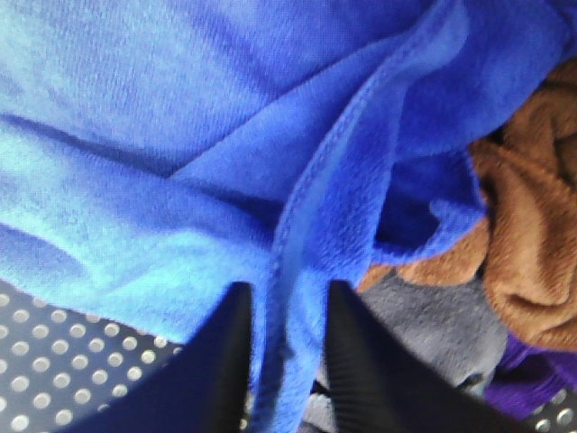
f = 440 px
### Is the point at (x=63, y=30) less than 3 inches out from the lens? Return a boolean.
False

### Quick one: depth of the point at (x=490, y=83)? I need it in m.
0.131 metres, roughly.

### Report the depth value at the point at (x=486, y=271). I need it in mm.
Estimated at 153 millimetres.

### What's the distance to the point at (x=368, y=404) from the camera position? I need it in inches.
2.8 inches from the camera.

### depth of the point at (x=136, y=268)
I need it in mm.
Close to 158 millimetres.

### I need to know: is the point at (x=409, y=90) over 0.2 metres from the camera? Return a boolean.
False

